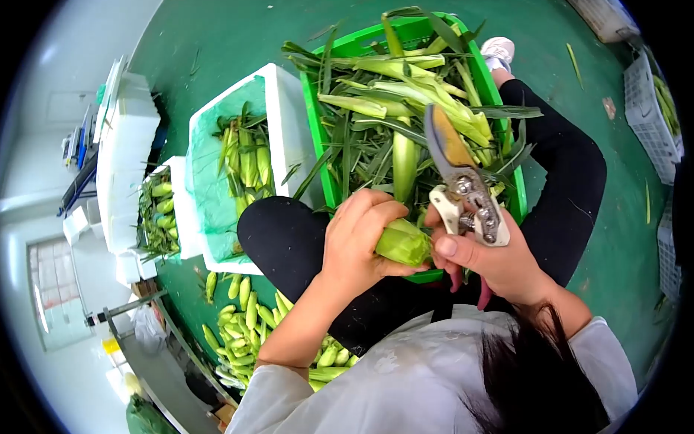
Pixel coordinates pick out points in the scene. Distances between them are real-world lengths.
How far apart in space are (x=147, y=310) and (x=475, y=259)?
2.627m

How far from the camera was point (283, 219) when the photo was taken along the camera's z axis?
360 millimetres

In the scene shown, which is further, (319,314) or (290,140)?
(290,140)

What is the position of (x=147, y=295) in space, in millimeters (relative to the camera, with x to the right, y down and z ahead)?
(-1931, 777, 1477)

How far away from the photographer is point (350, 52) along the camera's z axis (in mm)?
473

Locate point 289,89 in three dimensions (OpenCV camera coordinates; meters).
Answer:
(-0.164, -0.365, 0.567)

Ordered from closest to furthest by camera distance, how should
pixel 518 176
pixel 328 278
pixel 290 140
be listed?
pixel 328 278 < pixel 518 176 < pixel 290 140

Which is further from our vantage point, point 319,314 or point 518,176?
point 518,176

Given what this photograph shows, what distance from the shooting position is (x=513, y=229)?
15.3cm

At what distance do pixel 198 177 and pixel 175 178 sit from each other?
14.9 cm

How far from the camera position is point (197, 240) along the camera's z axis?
0.735 meters

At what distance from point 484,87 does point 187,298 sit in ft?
6.978

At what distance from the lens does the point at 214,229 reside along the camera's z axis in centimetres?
76.4

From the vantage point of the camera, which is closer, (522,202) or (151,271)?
(522,202)

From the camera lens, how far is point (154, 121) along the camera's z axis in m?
1.041

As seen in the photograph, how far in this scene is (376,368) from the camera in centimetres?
20.8

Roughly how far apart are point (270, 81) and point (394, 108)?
349mm

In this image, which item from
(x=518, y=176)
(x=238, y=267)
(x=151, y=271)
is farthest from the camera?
(x=151, y=271)

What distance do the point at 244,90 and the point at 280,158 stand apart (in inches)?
11.29

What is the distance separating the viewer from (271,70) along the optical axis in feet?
1.652

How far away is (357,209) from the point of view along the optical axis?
8.68 inches

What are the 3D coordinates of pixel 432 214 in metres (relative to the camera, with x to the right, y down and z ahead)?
(0.073, -0.002, 0.187)

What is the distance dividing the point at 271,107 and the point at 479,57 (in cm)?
51.8
